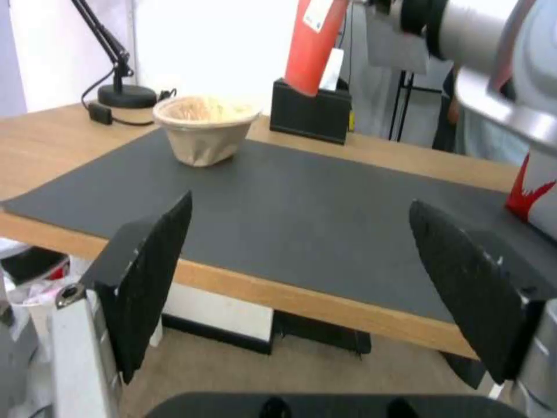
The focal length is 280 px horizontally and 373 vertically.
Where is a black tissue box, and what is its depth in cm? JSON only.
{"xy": [311, 112], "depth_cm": 70.9}
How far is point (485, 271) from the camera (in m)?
0.087
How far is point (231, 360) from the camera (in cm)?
120.5
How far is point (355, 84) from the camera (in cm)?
290.9
